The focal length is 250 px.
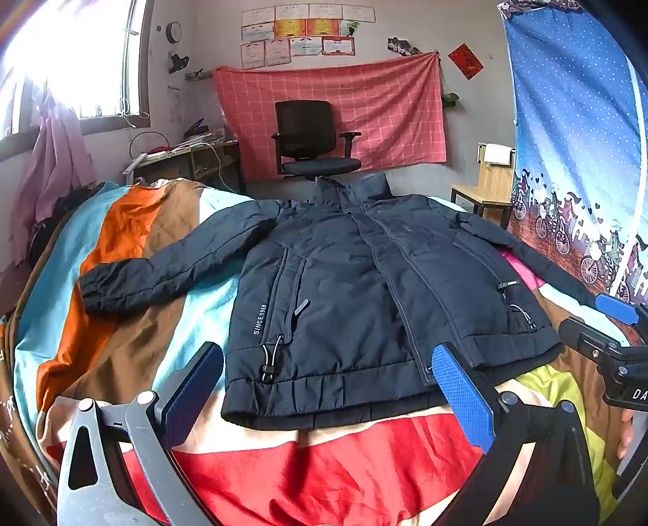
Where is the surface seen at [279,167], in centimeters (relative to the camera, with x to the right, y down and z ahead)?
(-31.1, -70.2, 151.8)

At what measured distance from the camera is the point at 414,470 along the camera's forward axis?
145mm

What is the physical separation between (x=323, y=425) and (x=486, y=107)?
2.785m

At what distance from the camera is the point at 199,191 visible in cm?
62.3

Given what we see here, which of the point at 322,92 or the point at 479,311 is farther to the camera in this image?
the point at 322,92

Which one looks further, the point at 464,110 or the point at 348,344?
the point at 464,110

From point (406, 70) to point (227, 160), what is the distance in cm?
165.9

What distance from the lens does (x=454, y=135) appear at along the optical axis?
1825 millimetres

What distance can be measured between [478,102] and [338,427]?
2.717 metres

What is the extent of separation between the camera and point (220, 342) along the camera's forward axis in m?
0.271

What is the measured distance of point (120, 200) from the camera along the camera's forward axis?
533 mm

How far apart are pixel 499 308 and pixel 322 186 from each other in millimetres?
530

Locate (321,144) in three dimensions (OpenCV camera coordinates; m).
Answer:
(-0.038, -0.966, 1.688)

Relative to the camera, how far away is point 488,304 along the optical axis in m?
0.239

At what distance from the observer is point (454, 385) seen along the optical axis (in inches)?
3.22

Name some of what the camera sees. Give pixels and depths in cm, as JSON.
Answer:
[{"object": "red checked cloth", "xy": [385, 109], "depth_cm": 170.2}, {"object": "office chair", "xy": [312, 138], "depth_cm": 164.3}, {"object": "jacket", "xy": [357, 291], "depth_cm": 27.4}]

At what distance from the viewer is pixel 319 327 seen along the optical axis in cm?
24.0

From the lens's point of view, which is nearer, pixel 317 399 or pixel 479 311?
pixel 317 399
